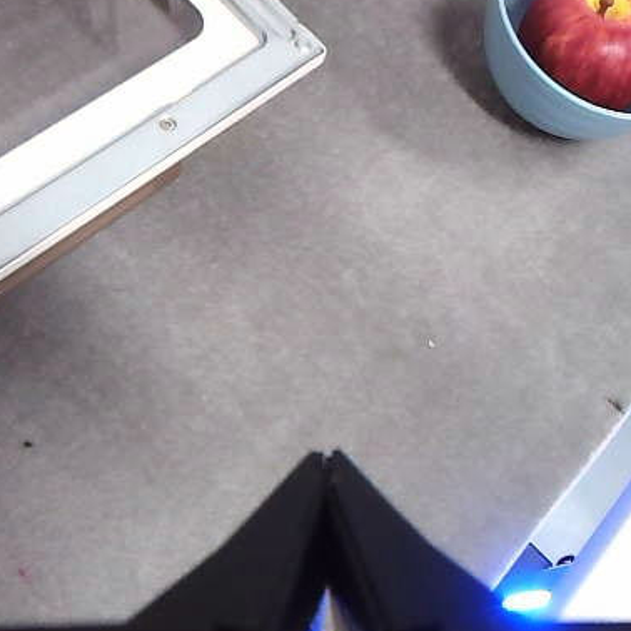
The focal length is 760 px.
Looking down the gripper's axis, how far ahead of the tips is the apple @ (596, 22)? ~30.2cm
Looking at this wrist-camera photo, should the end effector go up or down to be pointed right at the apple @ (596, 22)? up
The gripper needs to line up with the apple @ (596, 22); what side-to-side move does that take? right 13.4cm
